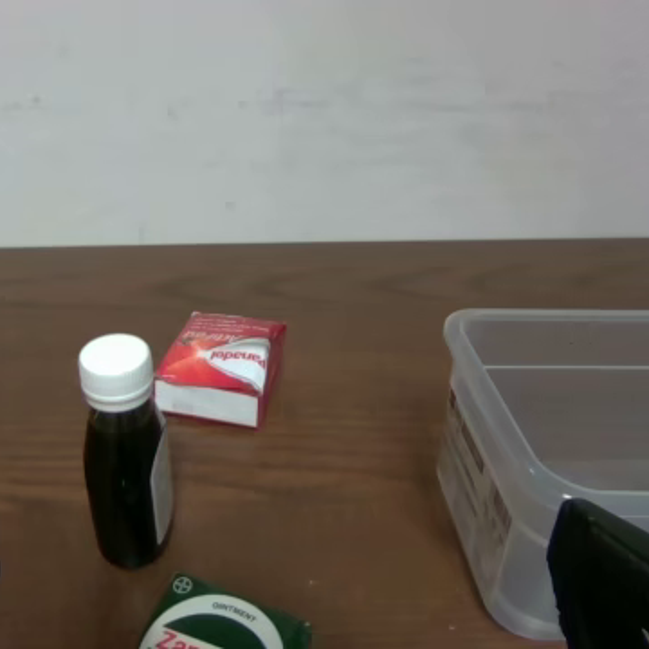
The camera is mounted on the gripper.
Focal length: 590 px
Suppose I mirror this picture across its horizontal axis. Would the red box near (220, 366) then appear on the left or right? left
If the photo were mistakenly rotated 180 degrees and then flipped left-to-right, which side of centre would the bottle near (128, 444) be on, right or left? left
